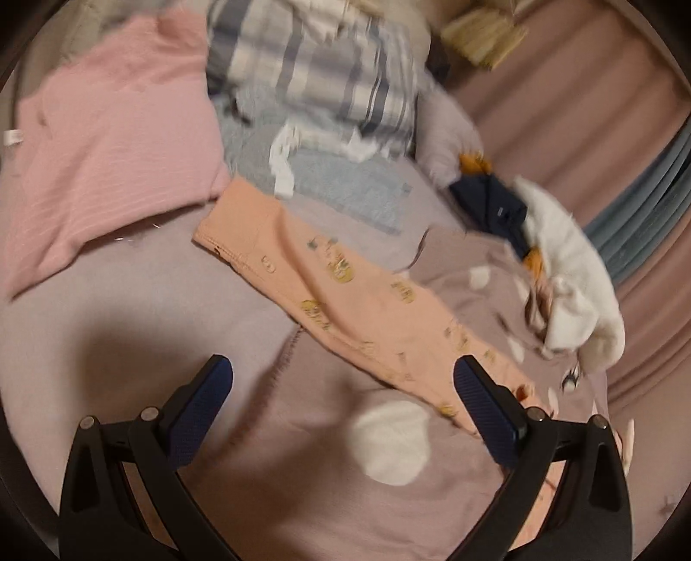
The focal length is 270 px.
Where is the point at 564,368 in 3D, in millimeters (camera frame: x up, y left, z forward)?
(-222, -563, 484)

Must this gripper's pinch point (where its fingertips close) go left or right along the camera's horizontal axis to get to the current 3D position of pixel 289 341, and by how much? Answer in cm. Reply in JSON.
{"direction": "left", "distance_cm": 3.2}

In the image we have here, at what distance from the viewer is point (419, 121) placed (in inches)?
23.05

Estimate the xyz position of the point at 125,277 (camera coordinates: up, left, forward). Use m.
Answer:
(0.003, 0.110, 0.098)

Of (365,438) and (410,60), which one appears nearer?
(365,438)

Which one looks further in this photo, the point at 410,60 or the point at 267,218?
the point at 410,60

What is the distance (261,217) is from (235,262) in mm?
53

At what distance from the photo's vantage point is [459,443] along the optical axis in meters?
0.171

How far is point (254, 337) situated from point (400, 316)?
0.399ft

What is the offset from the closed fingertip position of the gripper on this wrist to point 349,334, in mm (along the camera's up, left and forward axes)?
(1, -2, 40)

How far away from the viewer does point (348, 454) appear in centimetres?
12.1

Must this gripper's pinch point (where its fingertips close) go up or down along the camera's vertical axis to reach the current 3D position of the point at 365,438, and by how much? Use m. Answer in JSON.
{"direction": "down", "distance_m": 0.055}

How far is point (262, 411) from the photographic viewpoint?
4.27 inches

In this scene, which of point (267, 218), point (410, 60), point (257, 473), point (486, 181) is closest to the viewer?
point (257, 473)

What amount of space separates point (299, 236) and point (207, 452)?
0.157m

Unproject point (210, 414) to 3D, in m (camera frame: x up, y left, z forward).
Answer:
(-0.050, 0.051, 0.081)

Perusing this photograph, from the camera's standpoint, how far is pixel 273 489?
0.089 m

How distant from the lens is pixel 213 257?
0.142m

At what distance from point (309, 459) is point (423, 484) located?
0.280 feet

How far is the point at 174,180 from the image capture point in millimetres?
128

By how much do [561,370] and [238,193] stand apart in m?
0.759

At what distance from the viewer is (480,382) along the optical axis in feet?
0.274

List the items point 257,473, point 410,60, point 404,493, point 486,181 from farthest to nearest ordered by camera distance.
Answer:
point 486,181
point 410,60
point 404,493
point 257,473

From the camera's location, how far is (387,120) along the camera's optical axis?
1.291 ft

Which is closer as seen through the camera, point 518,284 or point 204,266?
point 204,266

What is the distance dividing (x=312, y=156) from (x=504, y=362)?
353mm

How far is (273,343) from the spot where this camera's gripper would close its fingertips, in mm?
40
